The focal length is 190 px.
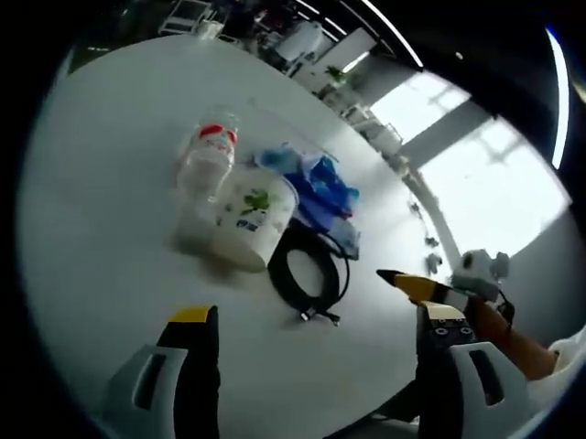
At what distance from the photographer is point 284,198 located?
180 mm

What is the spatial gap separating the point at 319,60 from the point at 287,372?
5.818 metres

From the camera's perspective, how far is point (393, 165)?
6.974ft

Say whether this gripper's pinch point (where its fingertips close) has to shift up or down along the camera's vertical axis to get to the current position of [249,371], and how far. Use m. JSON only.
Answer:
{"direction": "down", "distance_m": 0.077}

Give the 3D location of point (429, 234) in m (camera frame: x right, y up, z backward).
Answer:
(0.811, -0.060, -1.172)

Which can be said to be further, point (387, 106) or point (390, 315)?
point (387, 106)

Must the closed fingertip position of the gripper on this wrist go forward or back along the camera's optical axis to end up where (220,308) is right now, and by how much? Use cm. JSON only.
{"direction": "forward", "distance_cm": 2.0}

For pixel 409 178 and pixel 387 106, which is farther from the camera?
pixel 387 106

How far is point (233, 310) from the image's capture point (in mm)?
153

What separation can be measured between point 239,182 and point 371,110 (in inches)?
183.88

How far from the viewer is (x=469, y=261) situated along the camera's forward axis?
0.212 meters

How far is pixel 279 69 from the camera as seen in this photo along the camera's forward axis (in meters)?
1.958

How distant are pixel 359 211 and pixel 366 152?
61.1 centimetres

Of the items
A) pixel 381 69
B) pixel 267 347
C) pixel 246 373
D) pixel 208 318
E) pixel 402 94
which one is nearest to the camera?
pixel 208 318

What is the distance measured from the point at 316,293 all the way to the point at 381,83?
5.337 metres

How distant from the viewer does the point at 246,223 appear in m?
0.145

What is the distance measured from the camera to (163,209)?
0.475 ft

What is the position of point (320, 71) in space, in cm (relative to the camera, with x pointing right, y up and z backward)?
(11.8, 244.4, -237.2)

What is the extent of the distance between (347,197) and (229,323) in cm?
30.4

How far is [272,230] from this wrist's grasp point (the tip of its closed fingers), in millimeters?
66

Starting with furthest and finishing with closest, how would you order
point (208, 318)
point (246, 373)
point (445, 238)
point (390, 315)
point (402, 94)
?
point (402, 94) > point (445, 238) > point (390, 315) > point (246, 373) > point (208, 318)

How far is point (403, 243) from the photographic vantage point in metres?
0.589

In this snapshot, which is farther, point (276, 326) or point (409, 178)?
point (409, 178)

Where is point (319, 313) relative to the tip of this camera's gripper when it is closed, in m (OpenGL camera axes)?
(0.010, -0.048, -0.079)

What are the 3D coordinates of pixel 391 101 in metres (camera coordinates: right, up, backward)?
(1.710, 2.688, -3.345)

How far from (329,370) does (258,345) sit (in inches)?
3.76

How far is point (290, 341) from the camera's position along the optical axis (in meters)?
0.173
